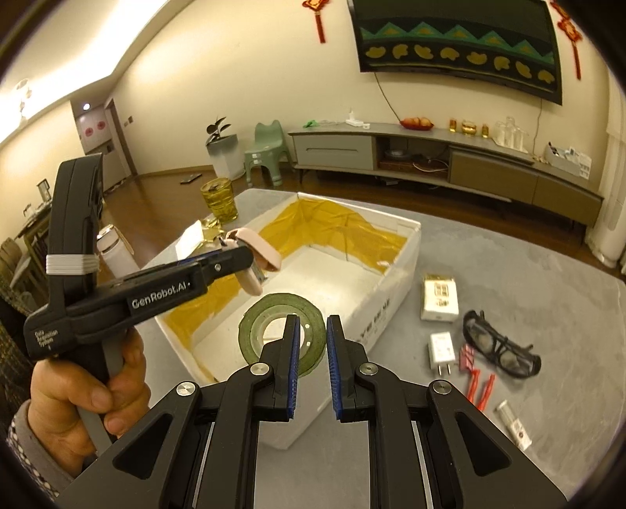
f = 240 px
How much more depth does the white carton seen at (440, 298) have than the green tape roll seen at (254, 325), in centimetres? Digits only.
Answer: 17.9
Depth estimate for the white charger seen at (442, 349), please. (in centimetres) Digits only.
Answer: 25.5
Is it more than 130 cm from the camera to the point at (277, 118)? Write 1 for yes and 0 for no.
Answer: 1
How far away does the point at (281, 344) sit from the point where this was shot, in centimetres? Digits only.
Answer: 9.5
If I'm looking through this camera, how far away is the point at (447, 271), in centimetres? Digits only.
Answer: 37.9
